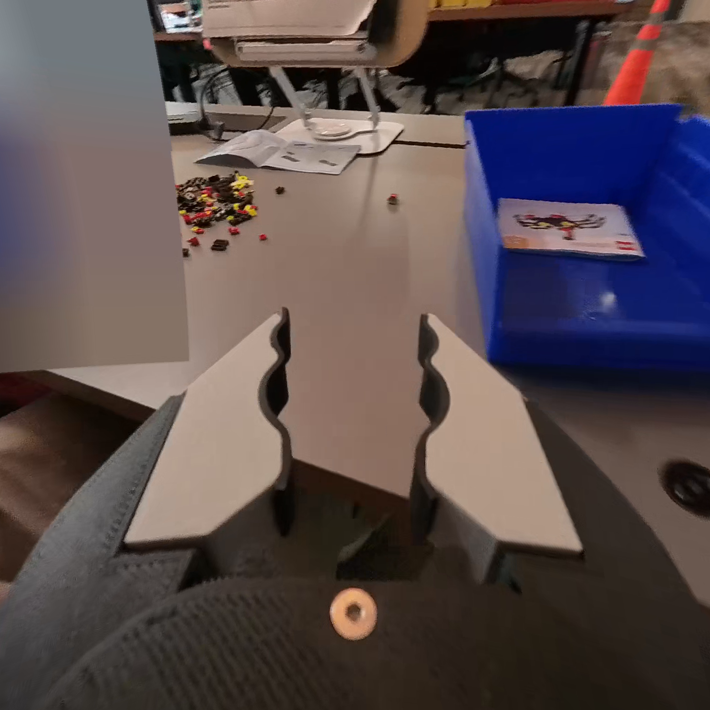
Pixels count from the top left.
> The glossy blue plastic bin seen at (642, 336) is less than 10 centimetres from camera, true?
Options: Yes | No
No
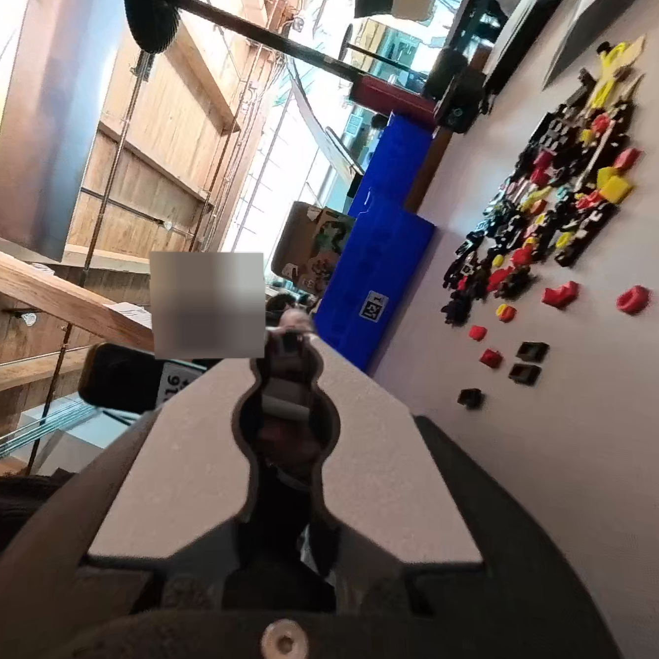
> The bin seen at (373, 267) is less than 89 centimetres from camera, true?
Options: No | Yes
Yes
